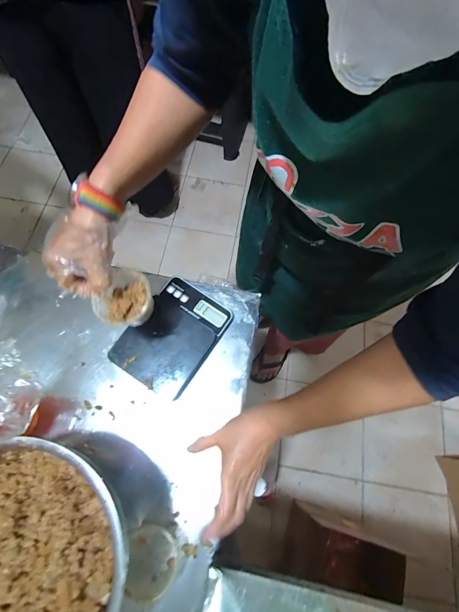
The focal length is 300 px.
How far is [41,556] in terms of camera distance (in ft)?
0.99

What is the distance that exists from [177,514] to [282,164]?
45.6 centimetres

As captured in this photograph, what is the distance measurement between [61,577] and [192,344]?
295 mm

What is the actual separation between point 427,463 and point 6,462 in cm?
130.1

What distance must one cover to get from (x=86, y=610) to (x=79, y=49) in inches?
47.28

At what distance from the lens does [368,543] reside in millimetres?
971

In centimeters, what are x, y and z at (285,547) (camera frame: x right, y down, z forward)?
(17.4, 74.6, 93.6)

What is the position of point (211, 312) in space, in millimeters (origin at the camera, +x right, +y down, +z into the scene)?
(-31, 11, 511)

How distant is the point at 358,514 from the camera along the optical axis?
1008mm

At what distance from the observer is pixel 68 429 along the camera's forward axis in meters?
0.46

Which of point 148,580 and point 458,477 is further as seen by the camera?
point 458,477

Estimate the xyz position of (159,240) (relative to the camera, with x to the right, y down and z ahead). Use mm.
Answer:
(-315, -297, 1372)

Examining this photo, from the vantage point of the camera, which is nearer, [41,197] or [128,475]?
[128,475]

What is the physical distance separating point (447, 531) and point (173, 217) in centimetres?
158.3

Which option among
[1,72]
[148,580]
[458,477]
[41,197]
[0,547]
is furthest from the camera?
[1,72]

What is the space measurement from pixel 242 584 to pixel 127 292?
1.254 feet

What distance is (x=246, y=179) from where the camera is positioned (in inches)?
59.97

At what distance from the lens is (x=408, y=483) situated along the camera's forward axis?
1081 millimetres

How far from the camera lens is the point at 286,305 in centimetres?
65.7

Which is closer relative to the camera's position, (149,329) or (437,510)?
(149,329)

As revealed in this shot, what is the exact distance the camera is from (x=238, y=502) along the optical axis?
0.34 metres

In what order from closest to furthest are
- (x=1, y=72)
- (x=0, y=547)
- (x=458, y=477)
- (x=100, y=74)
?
(x=0, y=547) < (x=100, y=74) < (x=458, y=477) < (x=1, y=72)

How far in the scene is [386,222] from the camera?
244mm
